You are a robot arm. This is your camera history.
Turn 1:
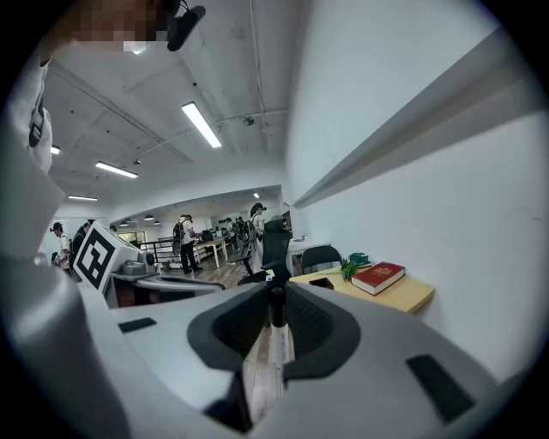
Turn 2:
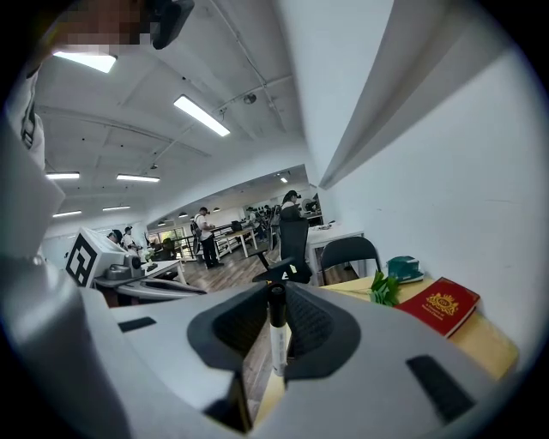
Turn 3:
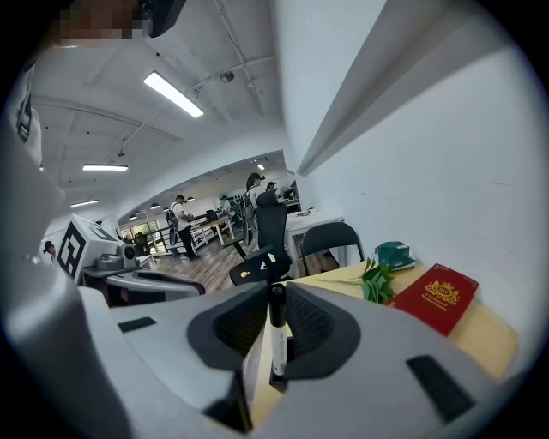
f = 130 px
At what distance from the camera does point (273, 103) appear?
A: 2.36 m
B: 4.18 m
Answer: A
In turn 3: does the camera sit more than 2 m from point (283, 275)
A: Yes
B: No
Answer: B
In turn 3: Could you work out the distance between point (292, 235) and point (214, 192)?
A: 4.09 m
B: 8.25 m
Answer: A
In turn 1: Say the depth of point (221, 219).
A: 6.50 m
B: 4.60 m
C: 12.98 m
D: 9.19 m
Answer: B
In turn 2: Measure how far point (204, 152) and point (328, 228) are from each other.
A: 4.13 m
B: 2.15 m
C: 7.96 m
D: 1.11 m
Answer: A
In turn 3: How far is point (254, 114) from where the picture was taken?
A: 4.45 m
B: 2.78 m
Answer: B
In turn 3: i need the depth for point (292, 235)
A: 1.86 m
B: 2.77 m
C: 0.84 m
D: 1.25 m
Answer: D
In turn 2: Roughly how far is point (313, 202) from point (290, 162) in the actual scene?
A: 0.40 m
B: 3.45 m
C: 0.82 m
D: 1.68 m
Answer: D
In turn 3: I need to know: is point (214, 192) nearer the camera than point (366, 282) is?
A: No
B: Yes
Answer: A
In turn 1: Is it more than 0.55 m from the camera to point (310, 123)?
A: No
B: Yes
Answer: B
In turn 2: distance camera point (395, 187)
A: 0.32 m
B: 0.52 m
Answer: B
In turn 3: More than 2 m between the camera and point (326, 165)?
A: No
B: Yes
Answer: A
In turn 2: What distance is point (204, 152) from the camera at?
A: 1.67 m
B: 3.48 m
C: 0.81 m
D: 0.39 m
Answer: B
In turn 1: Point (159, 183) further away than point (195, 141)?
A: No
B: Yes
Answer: B
